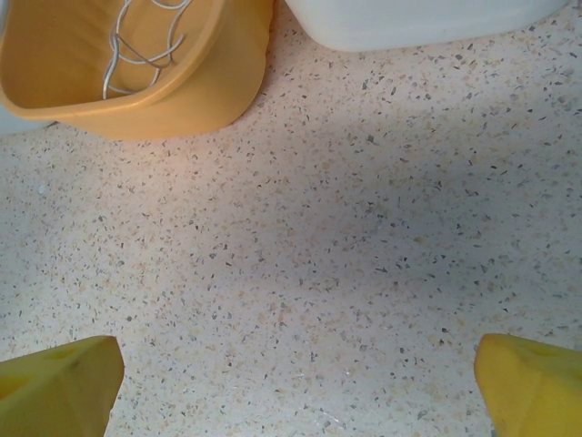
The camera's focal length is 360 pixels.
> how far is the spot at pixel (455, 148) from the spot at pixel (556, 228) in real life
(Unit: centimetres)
5.5 centimetres
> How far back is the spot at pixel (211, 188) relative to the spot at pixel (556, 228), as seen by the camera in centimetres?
6.7 centimetres
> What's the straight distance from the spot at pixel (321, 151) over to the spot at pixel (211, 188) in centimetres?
7.1 centimetres
